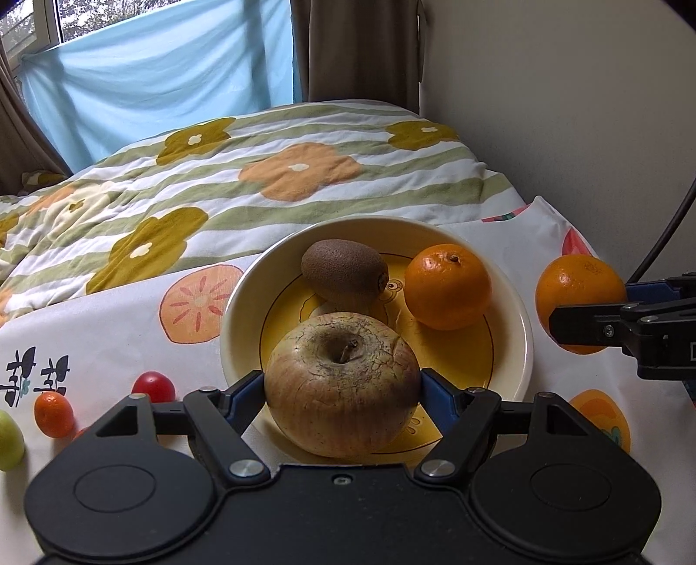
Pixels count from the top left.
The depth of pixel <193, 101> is 112.3 centimetres.
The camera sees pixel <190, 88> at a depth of 107.5 centimetres.
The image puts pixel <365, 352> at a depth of 13.0 centimetres.
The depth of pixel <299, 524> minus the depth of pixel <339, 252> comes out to -17.7 centimetres.
